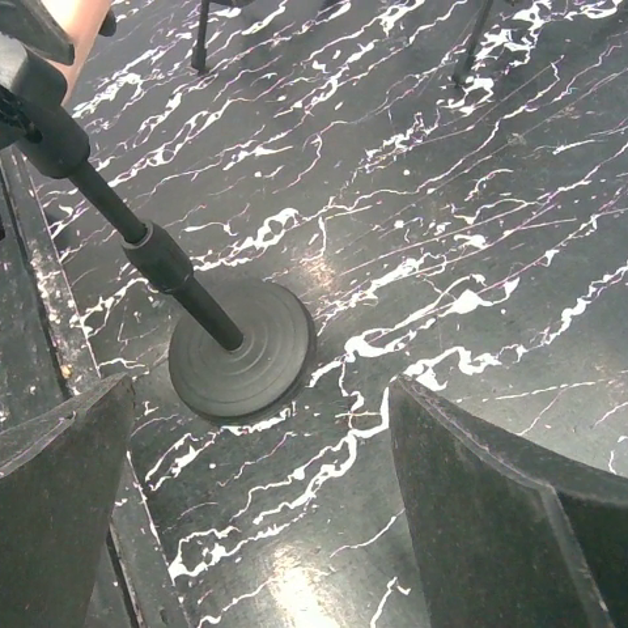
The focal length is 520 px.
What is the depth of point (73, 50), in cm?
28.7
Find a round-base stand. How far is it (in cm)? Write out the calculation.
Pixel: (244, 385)
Edge pixels: (185, 403), (301, 303)
Apparent size = sqrt((301 - 185)**2 + (403 - 303)**2) = 153 px
Actual size ~ 10.8 cm
Distance = focal length * actual size / apparent size = 520 * 10.8 / 153 = 36.7 cm
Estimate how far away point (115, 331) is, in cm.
42.0
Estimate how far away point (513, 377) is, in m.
0.31
